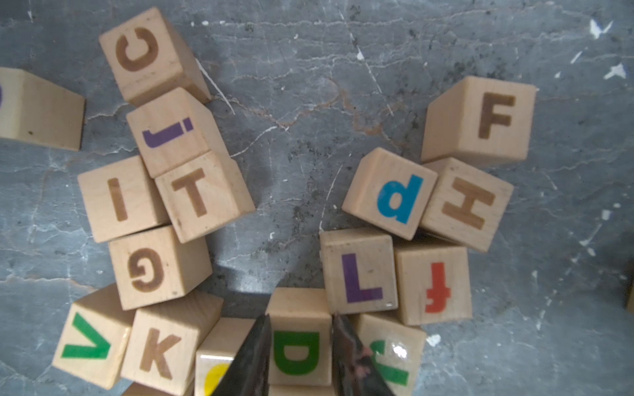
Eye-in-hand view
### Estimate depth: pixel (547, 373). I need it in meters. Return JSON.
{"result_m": 0.124}

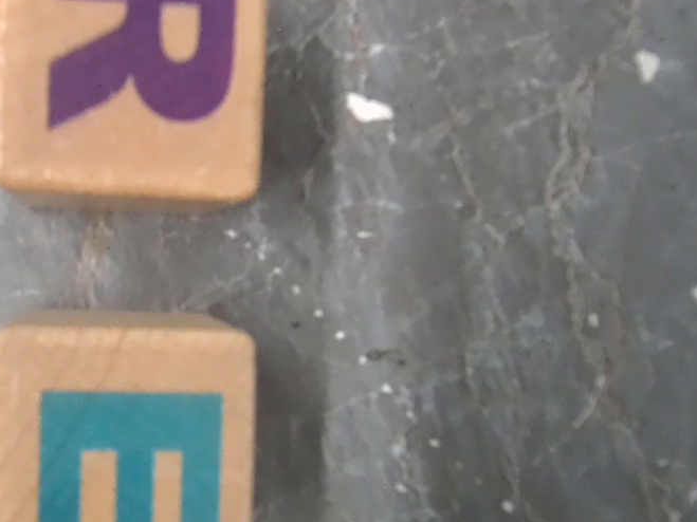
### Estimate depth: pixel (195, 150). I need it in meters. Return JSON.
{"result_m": 0.077}

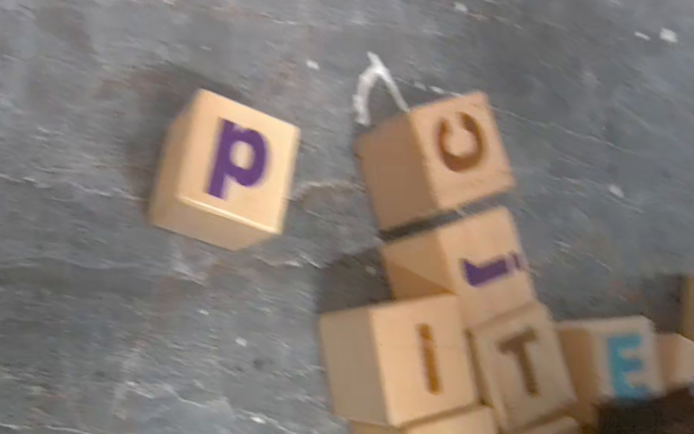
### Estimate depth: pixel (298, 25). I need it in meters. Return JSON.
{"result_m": 0.213}

